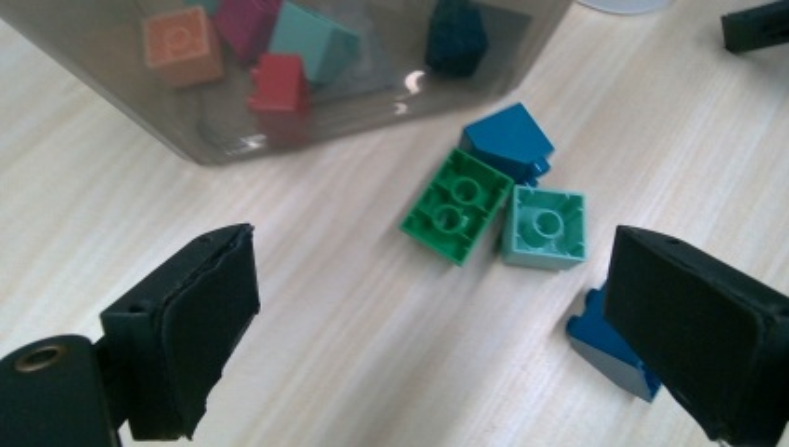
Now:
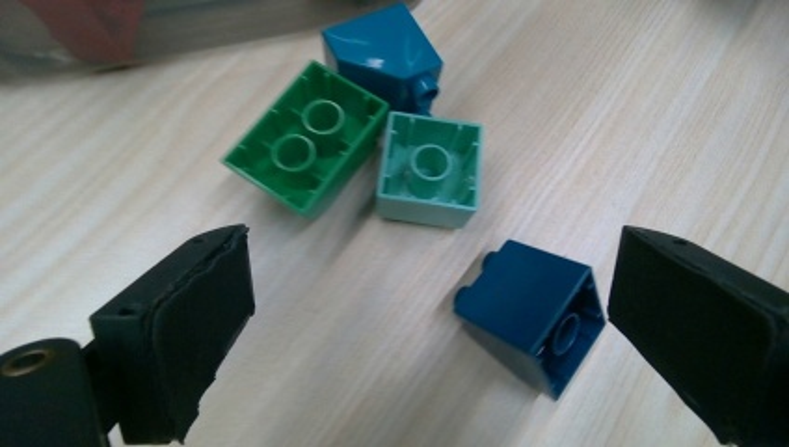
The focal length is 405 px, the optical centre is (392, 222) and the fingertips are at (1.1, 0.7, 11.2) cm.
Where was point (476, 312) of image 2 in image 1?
[588, 336]
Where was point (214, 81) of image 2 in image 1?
[365, 156]
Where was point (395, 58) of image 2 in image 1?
[518, 147]
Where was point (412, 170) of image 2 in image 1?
[535, 230]
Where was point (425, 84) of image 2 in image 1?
[538, 166]
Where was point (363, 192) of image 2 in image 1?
[489, 243]
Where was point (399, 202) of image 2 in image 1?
[529, 255]
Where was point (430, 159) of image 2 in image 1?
[546, 221]
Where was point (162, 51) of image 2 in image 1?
[328, 136]
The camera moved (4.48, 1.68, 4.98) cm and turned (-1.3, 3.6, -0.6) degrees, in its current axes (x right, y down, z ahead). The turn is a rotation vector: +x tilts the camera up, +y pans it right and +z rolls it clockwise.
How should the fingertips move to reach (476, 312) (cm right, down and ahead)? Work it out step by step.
Same point in image 1: (588, 336)
Lens distortion: small
With the camera's turn undone = (588, 336) rotated by (1.3, -3.6, 0.6) degrees = (555, 325)
Shift in x = 555 - 476 = 79 px
Pixels from centre = 555 - 392 = 163 px
Depth = (focal length · move right - pixels from centre · move ahead) / shift = (405 · 4.48 - 163 · 4.98) / 79 = (1814.4 - 811.74) / 79 = 1002.66 / 79 = 12.7 cm
Right of the camera = (x - centre x) · depth / focal length = (476 - 392) · 12.7 / 405 = 2.6 cm
Down from the camera = (y - centre y) · depth / focal length = (312 - 222) · 12.7 / 405 = 2.8 cm
From the fingertips = (right, down, depth) - fingertips = (2.6, 2.8, 12.7) - (1.1, 0.7, 11.2) = (1.5, 2.1, 1.5) cm
Between the fingers? no
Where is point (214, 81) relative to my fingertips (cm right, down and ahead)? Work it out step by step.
Same point in image 1: (365, 156)
Lens distortion: small
With the camera's turn undone = (365, 156) rotated by (1.3, -3.6, 0.6) degrees = (340, 146)
Shift in x = 340 - 214 = 126 px
Pixels from centre = 340 - 392 = -52 px
Depth = (focal length · move right - pixels from centre · move ahead) / shift = (405 · 4.48 - (-52) · 4.98) / 126 = (1814.4 - (-258.96)) / 126 = 2073.36 / 126 = 16.5 cm
Right of the camera = (x - centre x) · depth / focal length = (214 - 392) · 16.5 / 405 = -7.3 cm
Down from the camera = (y - centre y) · depth / focal length = (81 - 222) · 16.5 / 405 = -5.7 cm
From the fingertips = (right, down, depth) - fingertips = (-7.3, -5.7, 16.5) - (1.1, 0.7, 11.2) = (-8.4, -6.4, 5.3) cm
Between the fingers? no
